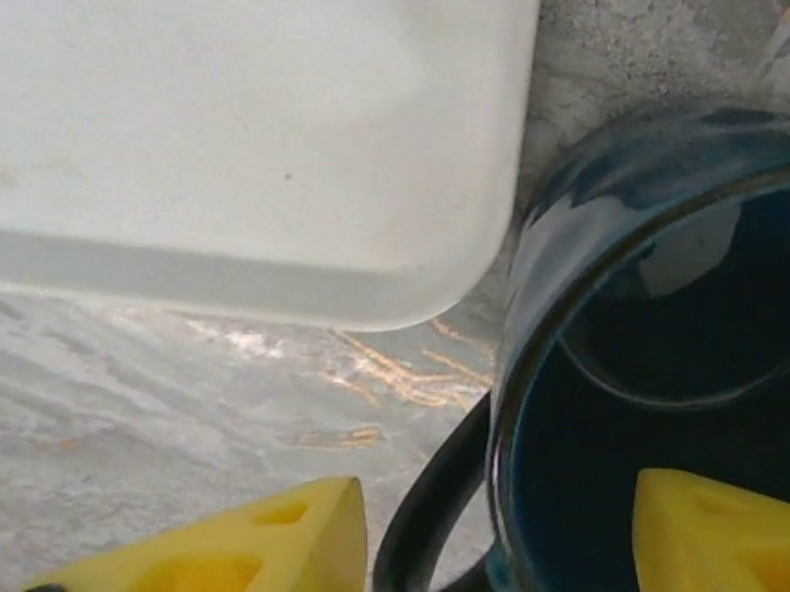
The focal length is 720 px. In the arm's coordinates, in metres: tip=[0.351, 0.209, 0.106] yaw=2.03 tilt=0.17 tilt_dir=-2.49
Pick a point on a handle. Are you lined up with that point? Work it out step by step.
Handle: at (428, 550)
Where the gripper would land: (501, 491)
Offset right in the image ~ -0.014 m
Offset up in the image ~ -0.030 m
Image right, in the arm's axes = (cos(yaw), sin(yaw)) = (cos(2.03), sin(2.03)) = (-0.443, 0.896)
Image up, in the arm's axes = (-sin(yaw), cos(yaw)) = (-0.896, -0.443)
Move = offset right * image right + offset up * image up = -0.014 * (-0.443, 0.896) + (-0.030) * (-0.896, -0.443) = (0.033, 0.001) m
New position = tip + move = (0.351, 0.209) + (0.033, 0.001) = (0.384, 0.210) m
Length of the move = sqrt(0.033**2 + 0.001**2) = 0.033 m
Lined up (within 0.02 m)? 0.033 >= 0.02, so no
